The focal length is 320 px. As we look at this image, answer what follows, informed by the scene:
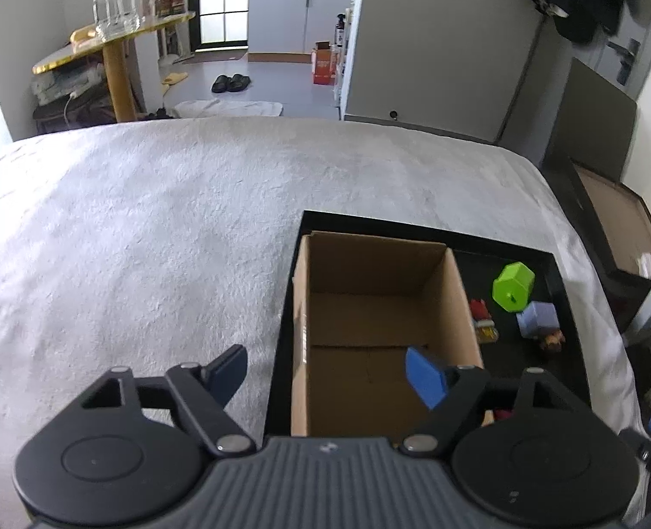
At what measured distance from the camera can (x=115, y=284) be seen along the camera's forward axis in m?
0.351

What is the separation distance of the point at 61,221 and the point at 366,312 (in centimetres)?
53.1

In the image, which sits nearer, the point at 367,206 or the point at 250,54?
the point at 367,206

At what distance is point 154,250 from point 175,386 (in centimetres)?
36.9

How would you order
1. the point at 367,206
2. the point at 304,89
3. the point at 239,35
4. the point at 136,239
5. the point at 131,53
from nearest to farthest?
the point at 136,239
the point at 367,206
the point at 131,53
the point at 304,89
the point at 239,35

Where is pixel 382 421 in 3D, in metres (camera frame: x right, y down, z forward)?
(0.053, 0.146, 0.271)

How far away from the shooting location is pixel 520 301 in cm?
35.2

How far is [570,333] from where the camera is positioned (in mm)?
340

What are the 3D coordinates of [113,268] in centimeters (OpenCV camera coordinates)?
(-28.9, 0.4, 36.7)

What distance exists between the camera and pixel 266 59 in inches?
86.75

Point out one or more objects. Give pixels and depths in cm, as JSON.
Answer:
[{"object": "lilac cube", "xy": [538, 318], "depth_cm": 32.7}, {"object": "white bed cover", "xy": [160, 245], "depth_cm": 39.8}, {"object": "green block", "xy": [513, 285], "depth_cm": 35.1}, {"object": "empty cardboard box", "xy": [375, 331], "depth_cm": 33.0}, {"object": "round yellow table", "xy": [113, 56], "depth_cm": 64.5}, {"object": "black tray", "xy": [564, 374], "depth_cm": 32.2}]

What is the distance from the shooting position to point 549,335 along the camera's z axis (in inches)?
13.06

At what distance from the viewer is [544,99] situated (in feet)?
3.590

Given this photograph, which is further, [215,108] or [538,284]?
[215,108]

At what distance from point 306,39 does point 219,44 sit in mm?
977

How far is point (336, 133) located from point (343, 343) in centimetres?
47.4

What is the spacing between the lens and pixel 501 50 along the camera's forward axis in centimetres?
113.8

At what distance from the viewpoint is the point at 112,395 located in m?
0.077
